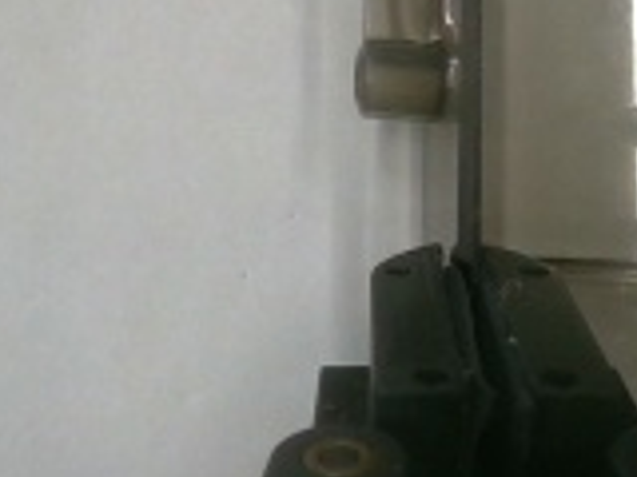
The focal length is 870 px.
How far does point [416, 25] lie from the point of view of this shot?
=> Around 11.0 cm.
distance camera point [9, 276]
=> Around 12.1 cm.
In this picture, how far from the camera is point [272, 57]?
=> Around 12.6 cm.
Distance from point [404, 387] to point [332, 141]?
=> Around 6.0 cm.
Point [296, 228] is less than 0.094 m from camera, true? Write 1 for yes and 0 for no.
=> 0
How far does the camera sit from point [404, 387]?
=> Around 7.3 cm.
